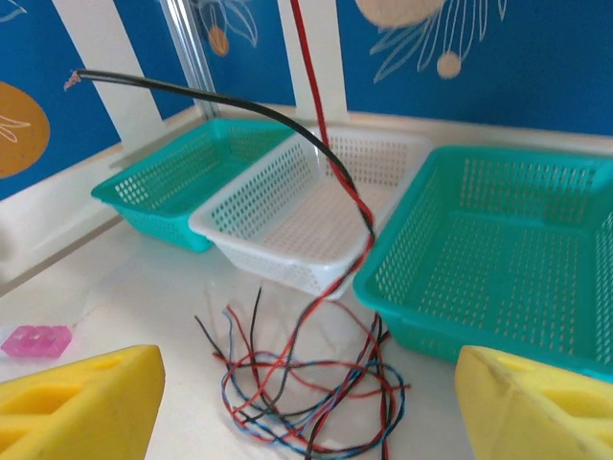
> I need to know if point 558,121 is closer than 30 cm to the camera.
No.
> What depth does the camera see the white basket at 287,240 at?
63.0 cm.
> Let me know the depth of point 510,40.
49.4 cm.
